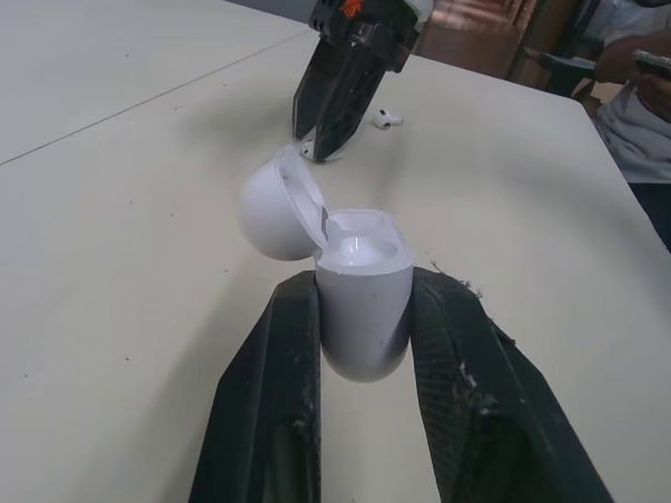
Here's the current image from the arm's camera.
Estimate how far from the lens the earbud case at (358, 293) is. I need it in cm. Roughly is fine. Approximately 8 cm.
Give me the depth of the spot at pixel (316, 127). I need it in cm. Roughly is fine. The depth is 29 cm.
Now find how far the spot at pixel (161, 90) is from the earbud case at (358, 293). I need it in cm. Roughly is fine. About 34 cm apart.
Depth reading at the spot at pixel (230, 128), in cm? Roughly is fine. Maybe 33 cm.
